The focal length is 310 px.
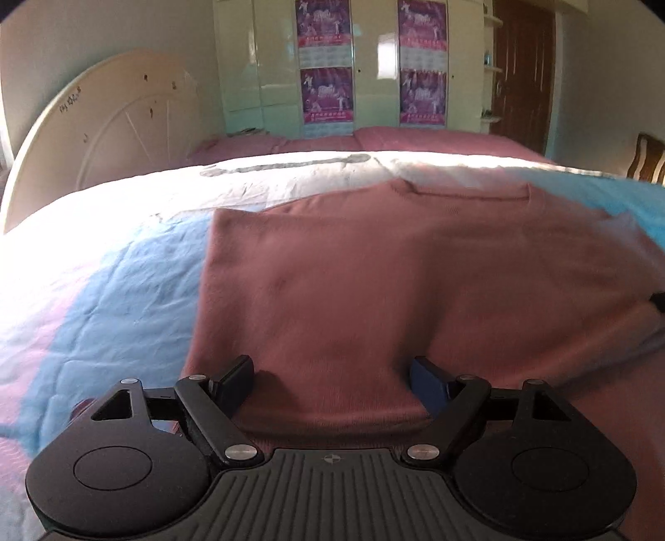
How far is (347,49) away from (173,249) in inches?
94.12

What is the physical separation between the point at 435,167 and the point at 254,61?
7.409ft

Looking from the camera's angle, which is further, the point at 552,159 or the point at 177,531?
the point at 552,159

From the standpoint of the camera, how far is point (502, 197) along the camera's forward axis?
0.978 feet

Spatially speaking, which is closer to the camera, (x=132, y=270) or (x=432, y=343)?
(x=432, y=343)

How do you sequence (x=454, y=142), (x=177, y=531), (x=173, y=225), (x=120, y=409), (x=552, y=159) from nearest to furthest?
(x=177, y=531) < (x=120, y=409) < (x=173, y=225) < (x=454, y=142) < (x=552, y=159)

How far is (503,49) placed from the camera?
6.826ft

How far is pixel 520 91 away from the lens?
237.4 centimetres

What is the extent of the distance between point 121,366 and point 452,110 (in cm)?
277.7

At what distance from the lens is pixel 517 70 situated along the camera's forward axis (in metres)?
2.22

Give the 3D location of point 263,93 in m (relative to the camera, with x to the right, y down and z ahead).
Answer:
(-0.557, -1.518, 1.975)

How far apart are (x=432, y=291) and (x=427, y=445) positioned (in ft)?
0.38

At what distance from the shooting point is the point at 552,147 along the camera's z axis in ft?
9.03

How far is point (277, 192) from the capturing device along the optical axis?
0.31 m

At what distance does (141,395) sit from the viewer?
7.8 centimetres

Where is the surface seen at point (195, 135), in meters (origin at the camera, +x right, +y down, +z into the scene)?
(-0.802, -0.891, 1.472)

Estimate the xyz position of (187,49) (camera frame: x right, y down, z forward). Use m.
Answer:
(-0.876, -1.430, 1.252)

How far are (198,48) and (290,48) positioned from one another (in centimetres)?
70.6

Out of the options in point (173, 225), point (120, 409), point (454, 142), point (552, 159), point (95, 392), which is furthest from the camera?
point (552, 159)

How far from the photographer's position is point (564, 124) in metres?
2.46

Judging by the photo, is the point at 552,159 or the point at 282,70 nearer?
the point at 282,70

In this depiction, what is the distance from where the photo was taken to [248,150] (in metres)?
1.45

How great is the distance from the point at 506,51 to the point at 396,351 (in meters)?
3.59
